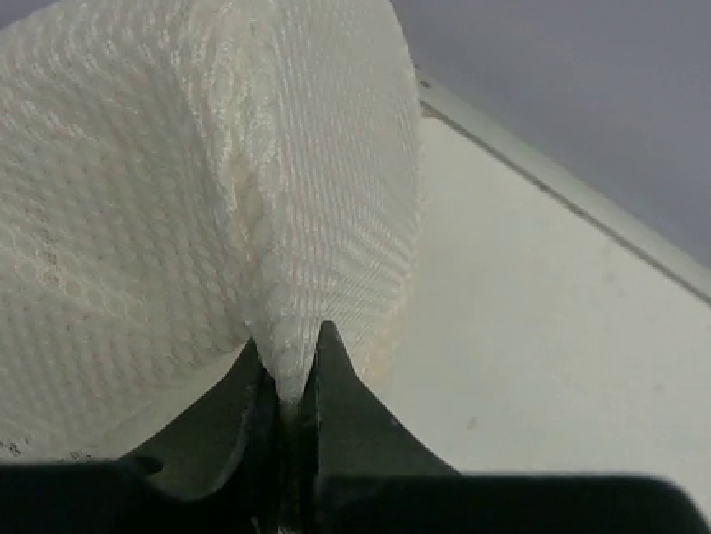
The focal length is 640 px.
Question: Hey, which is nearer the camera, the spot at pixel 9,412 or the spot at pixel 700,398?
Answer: the spot at pixel 9,412

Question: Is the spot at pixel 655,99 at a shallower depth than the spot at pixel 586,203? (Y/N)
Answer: Y

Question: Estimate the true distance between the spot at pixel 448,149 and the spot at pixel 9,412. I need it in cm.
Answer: 32.9 cm

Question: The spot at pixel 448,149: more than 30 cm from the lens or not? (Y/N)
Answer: Y

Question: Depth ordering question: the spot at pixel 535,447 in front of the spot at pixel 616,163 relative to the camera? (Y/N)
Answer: Y

